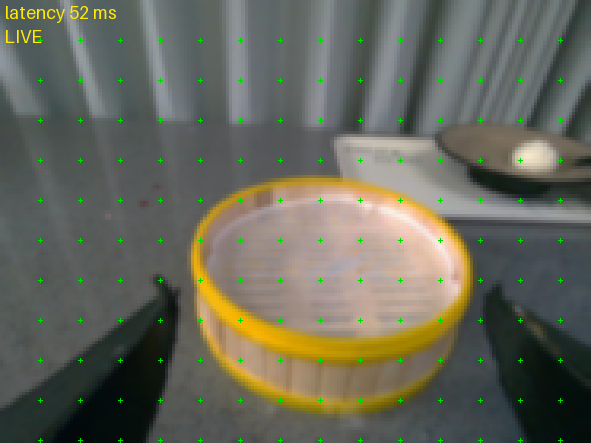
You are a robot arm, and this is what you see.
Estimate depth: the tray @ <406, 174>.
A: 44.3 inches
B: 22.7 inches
B
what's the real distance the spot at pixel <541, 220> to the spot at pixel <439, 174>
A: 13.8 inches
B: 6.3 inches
B
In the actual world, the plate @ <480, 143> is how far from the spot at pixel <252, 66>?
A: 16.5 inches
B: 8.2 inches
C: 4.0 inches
A
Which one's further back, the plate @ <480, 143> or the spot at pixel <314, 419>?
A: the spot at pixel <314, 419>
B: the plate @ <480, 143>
B
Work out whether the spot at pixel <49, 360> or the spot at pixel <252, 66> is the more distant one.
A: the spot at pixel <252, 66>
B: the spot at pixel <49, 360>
A
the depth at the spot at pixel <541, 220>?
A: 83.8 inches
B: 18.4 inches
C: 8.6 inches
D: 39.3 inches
B
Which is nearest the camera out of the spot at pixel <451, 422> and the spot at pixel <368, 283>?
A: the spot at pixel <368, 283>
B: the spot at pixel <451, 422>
B
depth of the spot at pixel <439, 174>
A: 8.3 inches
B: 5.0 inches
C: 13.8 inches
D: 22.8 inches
D
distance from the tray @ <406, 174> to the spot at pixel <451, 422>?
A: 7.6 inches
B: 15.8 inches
B
